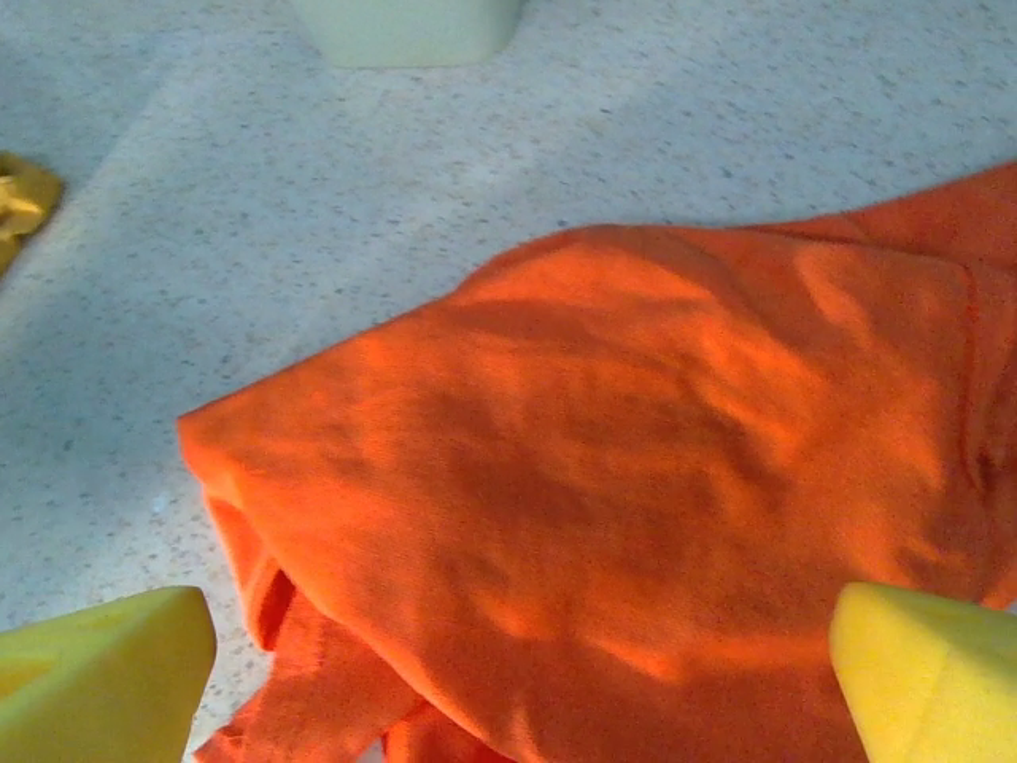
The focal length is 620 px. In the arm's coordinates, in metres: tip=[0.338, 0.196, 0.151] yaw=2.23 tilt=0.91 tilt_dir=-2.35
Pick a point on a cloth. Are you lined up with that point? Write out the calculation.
Cloth: pixel (636, 477)
Where the gripper would land if lowered straight down: (578, 647)
Offset right in the picture: about 0.021 m
Offset up in the picture: about 0.046 m
Picture right, in the arm's axes = (cos(yaw), sin(yaw)) = (cos(2.23), sin(2.23)) = (-0.612, 0.790)
Picture up, in the arm's axes = (-sin(yaw), cos(yaw)) = (-0.790, -0.612)
Move = offset right * picture right + offset up * picture up = 0.021 * (-0.612, 0.790) + 0.046 * (-0.790, -0.612) = (-0.049, -0.012) m
New position = tip + move = (0.338, 0.196) + (-0.049, -0.012) = (0.289, 0.184) m
Distance to move = sqrt((-0.049)^2 + (-0.012)^2) = 0.050 m
Lined up (within 0.02 m)? 0.050 >= 0.02, so no
